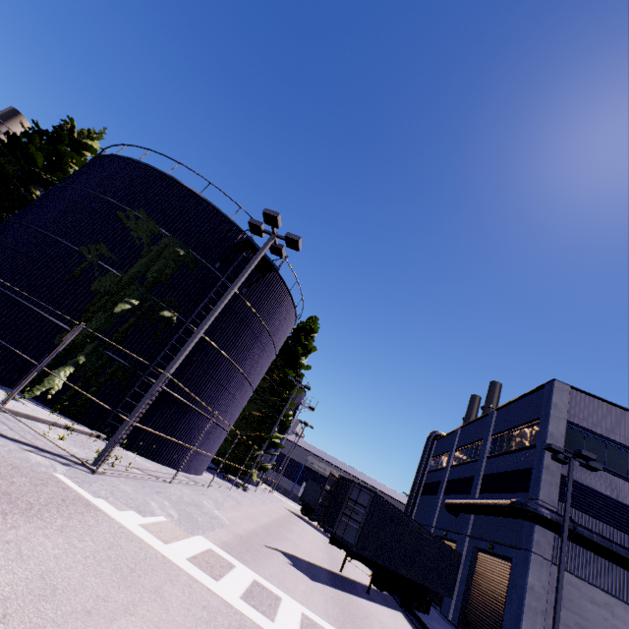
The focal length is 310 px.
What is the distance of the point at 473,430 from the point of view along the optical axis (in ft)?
99.5

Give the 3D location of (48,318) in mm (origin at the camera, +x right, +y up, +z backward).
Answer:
(-11174, -186, -13219)

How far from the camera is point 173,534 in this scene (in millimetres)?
7941

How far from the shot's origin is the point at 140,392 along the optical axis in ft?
46.2

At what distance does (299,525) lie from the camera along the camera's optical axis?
25.3 m

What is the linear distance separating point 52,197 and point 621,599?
34.6 meters

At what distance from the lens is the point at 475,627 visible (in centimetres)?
1836

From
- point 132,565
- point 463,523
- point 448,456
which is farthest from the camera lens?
point 448,456

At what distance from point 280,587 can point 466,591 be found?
62.3 ft

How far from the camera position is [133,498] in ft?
27.5

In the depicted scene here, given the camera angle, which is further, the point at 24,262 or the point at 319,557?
the point at 319,557

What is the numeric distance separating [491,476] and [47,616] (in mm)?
26843

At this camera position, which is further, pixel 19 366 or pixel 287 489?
pixel 287 489

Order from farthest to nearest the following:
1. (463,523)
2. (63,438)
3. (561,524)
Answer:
(463,523)
(561,524)
(63,438)

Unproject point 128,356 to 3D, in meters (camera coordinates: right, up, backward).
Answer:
(-8.40, -1.88, -14.19)

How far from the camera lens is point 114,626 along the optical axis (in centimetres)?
388

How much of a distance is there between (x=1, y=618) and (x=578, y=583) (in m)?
22.5

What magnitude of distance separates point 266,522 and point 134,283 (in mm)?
14702

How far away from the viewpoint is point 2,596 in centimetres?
339

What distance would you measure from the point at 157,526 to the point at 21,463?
132 inches

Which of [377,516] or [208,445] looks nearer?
[377,516]

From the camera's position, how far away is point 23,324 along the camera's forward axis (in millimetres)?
12906

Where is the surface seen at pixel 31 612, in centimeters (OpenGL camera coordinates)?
(-305, -322, -339)
